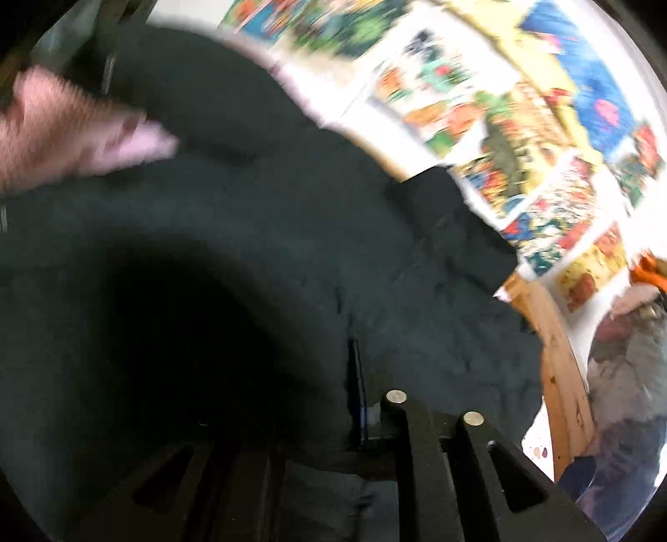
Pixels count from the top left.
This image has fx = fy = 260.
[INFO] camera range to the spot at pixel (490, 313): 349 millimetres
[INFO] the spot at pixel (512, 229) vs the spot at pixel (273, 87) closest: the spot at pixel (273, 87)
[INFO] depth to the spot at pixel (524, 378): 281 millimetres
